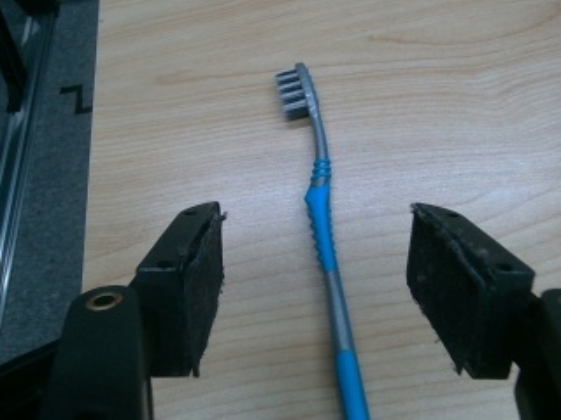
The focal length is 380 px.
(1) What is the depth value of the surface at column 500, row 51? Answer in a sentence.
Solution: Along the camera's viewing axis, the surface at column 500, row 51 is 189 millimeters out.
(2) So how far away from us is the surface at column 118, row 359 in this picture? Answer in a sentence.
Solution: The camera is separated from the surface at column 118, row 359 by 55 millimeters.
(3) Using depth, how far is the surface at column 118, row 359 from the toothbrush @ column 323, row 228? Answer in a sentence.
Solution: Between the surface at column 118, row 359 and the toothbrush @ column 323, row 228, the distance is 111 millimeters.
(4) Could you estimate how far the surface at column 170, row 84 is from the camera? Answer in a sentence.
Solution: The surface at column 170, row 84 has a depth from the camera of 207 millimeters.
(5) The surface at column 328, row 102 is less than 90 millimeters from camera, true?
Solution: nope
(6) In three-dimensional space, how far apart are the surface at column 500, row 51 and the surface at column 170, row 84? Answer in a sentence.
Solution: The actual distance between the surface at column 500, row 51 and the surface at column 170, row 84 is close to 171 millimeters.
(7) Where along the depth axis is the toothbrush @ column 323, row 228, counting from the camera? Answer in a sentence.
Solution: Looking through the camera, the toothbrush @ column 323, row 228 is about 157 millimeters away.
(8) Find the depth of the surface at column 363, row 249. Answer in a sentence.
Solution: The depth of the surface at column 363, row 249 is 164 millimeters.
